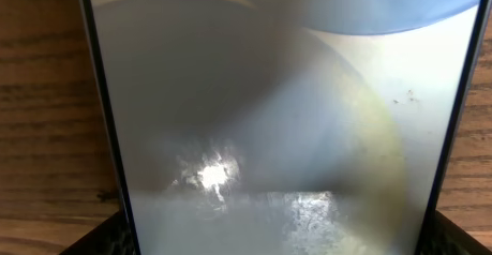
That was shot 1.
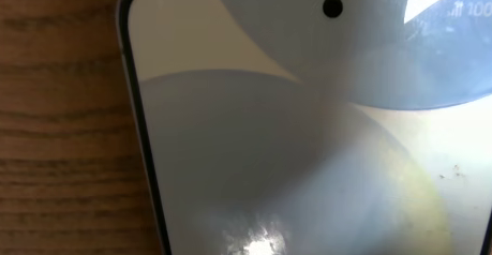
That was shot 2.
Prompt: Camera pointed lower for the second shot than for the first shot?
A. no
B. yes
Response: A

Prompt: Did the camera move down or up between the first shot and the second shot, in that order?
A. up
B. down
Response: A

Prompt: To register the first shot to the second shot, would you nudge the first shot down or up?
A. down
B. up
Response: A

